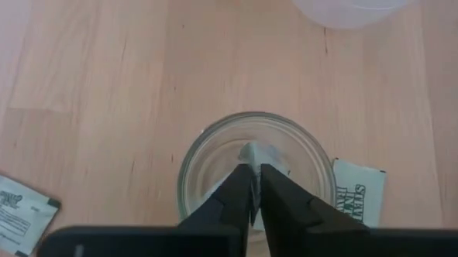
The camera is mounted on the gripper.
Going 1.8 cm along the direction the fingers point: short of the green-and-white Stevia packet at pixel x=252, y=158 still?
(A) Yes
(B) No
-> B
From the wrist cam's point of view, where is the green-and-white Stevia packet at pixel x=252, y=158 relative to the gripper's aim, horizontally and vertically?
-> right 0.1 cm / up 0.7 cm
